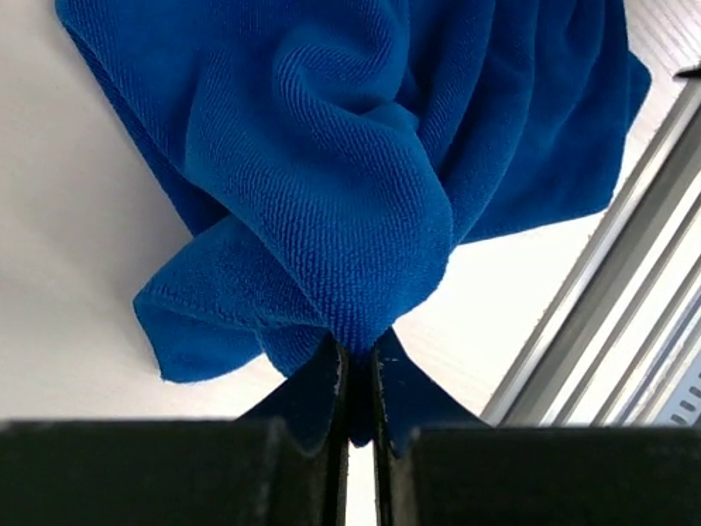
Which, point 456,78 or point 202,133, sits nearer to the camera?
point 202,133

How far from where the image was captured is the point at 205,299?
17.9cm

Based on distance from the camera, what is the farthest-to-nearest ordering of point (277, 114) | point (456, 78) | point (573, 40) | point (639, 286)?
point (639, 286) > point (573, 40) > point (456, 78) > point (277, 114)

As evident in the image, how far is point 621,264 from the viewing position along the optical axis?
30.6 centimetres

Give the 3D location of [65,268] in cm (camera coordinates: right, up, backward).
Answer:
(-10.6, -0.2, -20.5)

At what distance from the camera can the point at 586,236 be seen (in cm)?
28.8

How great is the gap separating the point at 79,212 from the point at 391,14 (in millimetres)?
132

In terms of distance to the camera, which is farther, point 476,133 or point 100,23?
point 476,133

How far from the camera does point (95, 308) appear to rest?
0.213m

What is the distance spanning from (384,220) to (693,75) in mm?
185

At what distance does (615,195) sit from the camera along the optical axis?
287 mm

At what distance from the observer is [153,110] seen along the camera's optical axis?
19.0cm

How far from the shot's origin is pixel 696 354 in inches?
13.58

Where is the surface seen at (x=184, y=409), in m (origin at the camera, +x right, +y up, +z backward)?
(-0.072, -0.063, -0.238)

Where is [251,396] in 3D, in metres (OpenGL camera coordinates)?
(-0.044, -0.060, -0.247)

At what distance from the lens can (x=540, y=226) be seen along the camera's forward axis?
260 mm

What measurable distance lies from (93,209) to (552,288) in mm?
224

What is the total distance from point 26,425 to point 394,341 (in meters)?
0.093

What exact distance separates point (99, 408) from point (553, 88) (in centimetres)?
23.7

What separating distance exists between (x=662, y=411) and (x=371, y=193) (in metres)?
0.312

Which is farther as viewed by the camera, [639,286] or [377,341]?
[639,286]

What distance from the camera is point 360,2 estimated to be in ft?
0.596

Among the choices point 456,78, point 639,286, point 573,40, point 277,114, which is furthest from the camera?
point 639,286
